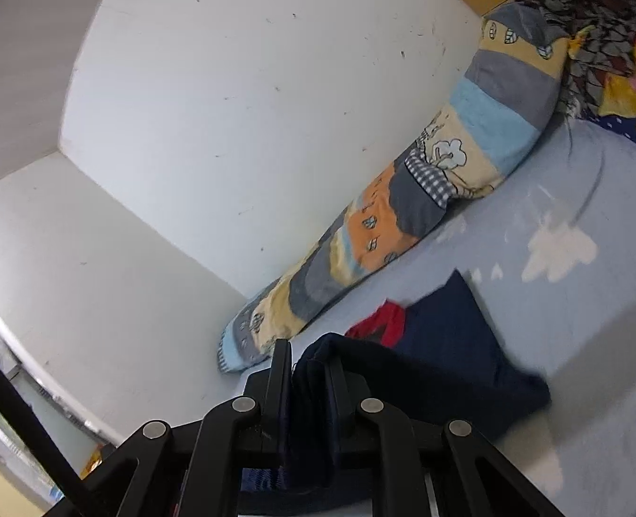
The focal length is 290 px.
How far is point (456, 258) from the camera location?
0.533 meters

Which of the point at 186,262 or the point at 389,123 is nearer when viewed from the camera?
the point at 389,123

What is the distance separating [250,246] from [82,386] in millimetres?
1103

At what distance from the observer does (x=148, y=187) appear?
1.439 meters

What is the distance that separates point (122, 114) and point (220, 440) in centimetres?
176.1

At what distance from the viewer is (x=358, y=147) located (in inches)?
45.67

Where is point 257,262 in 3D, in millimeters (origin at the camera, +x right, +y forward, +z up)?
(-329, 1586, -22)

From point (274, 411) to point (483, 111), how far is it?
0.702 meters

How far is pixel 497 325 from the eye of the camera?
0.342 m

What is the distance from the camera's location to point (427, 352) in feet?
1.371

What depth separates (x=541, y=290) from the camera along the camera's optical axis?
0.303 m

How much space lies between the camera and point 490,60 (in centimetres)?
46.0

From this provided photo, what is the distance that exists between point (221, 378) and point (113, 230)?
1035 millimetres

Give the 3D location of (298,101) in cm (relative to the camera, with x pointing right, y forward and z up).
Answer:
(-7.2, 109.5, 65.5)

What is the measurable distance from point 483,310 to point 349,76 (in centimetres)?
101.9

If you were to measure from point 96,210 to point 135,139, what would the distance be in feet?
1.634

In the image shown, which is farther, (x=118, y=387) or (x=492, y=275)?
(x=118, y=387)

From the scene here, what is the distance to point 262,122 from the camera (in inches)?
45.96

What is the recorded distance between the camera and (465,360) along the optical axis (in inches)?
13.28

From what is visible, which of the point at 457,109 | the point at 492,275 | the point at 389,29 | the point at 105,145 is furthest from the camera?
the point at 105,145

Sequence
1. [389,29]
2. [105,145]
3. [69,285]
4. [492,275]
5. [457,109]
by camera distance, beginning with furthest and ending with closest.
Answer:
[105,145], [69,285], [389,29], [457,109], [492,275]

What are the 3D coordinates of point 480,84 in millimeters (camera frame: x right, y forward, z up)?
(398, 536, 424)

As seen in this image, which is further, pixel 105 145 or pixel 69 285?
pixel 105 145
